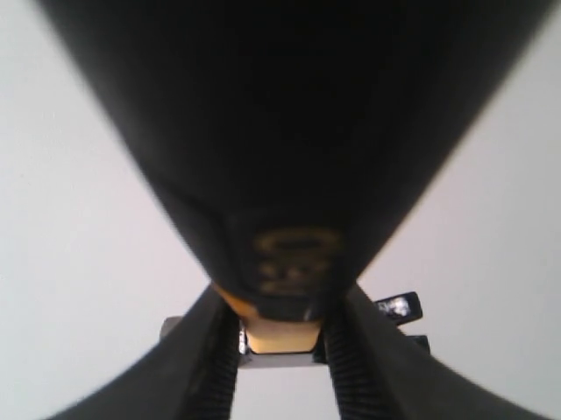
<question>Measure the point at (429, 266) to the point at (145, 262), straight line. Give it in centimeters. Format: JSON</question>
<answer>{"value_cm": 27.5}</answer>
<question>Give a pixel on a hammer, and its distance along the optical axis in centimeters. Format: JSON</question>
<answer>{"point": [280, 337], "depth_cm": 10.2}</answer>
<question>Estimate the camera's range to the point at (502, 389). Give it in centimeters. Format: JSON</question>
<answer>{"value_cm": 43.4}</answer>
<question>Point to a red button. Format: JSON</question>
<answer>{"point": null}</answer>
